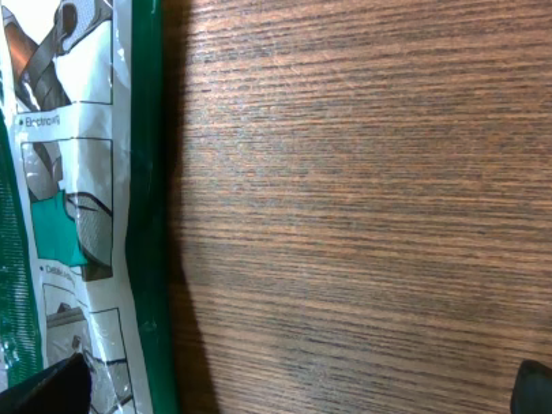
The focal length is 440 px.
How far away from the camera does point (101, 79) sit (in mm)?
118

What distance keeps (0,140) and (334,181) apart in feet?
0.369

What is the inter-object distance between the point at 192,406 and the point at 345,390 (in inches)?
2.18

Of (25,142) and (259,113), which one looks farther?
(25,142)

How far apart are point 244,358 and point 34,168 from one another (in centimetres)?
8.9

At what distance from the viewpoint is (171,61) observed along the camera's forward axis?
0.421 feet

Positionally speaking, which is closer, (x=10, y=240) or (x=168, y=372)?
(x=168, y=372)

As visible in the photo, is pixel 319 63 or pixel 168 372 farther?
pixel 168 372

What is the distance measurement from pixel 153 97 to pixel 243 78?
0.025 metres

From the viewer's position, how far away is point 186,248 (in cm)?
13.6

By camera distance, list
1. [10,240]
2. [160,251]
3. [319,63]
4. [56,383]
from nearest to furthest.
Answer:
[56,383]
[319,63]
[160,251]
[10,240]

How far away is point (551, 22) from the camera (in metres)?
0.087

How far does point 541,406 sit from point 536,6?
7.9 cm

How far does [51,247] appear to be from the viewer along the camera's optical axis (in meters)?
0.146

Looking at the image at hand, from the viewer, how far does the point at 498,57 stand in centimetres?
9.2

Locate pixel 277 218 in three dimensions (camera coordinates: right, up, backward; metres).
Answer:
(0.001, -0.003, -0.121)

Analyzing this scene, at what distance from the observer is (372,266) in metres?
0.111

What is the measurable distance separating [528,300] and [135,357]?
10.3cm

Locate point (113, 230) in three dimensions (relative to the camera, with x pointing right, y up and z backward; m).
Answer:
(-0.044, -0.007, -0.123)

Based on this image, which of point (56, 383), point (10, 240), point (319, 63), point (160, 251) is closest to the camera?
point (56, 383)

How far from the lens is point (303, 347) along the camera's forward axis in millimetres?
124

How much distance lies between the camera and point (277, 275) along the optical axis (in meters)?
0.124

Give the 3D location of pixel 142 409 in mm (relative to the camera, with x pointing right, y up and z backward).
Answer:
(-38, -58, -127)
